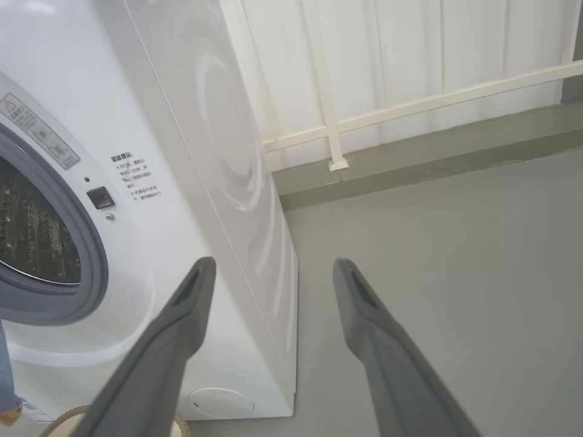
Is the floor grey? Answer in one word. Yes
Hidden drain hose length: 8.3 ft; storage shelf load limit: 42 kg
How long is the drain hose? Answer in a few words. 8.3 ft
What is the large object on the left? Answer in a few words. A white front-loading washing machine
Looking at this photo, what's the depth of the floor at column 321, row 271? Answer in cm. around 81.9 cm
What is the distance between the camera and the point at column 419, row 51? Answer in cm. around 105.9 cm
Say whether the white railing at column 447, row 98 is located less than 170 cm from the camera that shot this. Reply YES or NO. YES
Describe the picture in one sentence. Two dark gripper fingers reach over a grey floor beside a white front-loading washing machine, with a white railing behind.
